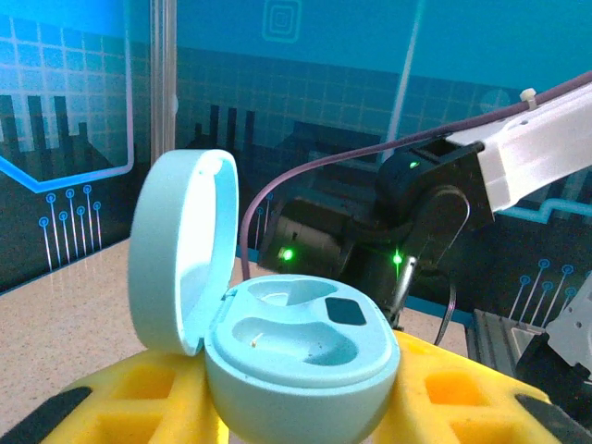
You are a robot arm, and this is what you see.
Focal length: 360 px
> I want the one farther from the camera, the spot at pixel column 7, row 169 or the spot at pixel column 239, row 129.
the spot at pixel column 239, row 129
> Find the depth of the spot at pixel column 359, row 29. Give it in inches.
24.8 inches
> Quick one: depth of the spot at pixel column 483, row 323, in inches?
25.4 inches
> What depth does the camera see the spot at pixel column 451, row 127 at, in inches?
11.4 inches
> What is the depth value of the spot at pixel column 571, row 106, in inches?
9.5 inches
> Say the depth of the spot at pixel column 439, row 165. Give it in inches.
9.4 inches
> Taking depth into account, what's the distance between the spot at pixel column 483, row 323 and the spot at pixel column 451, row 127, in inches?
19.3 inches
